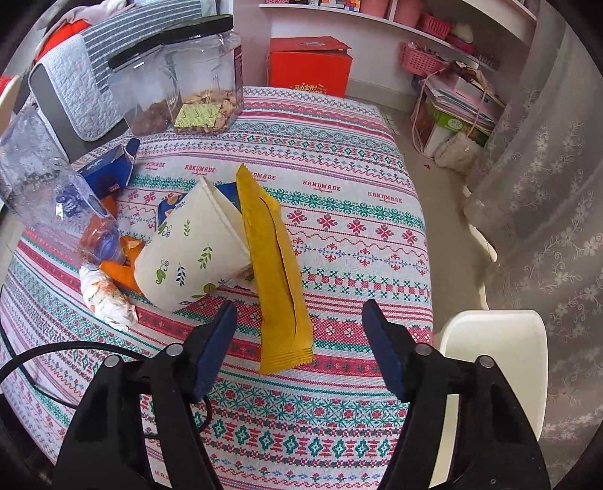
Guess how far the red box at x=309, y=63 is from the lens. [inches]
Its depth is about 22 in.

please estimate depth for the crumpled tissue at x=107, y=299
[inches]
Roughly 5 in from the viewpoint.

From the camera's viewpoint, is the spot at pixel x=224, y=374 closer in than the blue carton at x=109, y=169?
yes

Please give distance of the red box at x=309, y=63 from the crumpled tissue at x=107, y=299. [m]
It comes to 0.77 m.

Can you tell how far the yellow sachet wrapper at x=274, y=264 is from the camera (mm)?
About 141 mm from the camera.

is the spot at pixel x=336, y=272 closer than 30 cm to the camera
yes

